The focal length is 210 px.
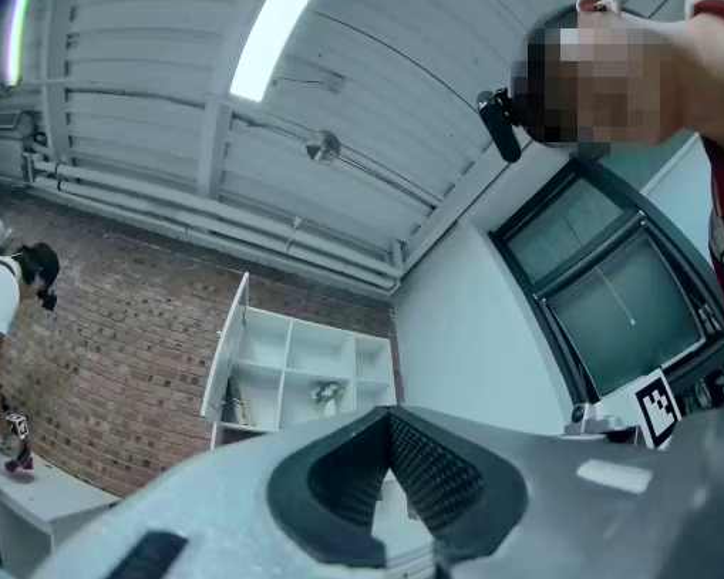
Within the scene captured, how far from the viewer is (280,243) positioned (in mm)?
1609

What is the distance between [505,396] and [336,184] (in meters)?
1.86

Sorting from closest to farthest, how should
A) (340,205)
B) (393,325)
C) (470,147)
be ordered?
(470,147) → (340,205) → (393,325)

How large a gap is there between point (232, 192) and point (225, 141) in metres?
0.44

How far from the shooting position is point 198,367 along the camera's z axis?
3.623ft

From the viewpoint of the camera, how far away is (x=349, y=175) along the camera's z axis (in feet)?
5.27

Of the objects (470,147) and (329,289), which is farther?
(329,289)

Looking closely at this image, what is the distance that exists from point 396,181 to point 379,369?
146.6 cm

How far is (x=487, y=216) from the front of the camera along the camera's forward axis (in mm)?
1500

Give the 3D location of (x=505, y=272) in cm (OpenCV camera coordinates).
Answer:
(91.6, -12.1, 120.7)

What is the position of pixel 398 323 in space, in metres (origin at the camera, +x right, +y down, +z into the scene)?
(0.354, 0.328, 2.016)

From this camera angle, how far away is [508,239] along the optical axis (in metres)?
1.56

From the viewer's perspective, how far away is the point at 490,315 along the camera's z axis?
45.40 inches

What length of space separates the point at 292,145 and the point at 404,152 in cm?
82.6

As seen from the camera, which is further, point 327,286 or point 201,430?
point 327,286

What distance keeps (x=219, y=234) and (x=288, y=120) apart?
0.99 metres

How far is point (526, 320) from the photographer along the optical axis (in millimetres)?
941

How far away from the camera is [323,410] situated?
1.25 meters

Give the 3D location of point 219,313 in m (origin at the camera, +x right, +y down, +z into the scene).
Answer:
(-1.005, 0.158, 1.374)

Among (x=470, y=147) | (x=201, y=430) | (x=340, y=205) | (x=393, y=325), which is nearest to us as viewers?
(x=201, y=430)

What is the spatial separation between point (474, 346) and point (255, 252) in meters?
1.75

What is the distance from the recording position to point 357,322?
1914mm
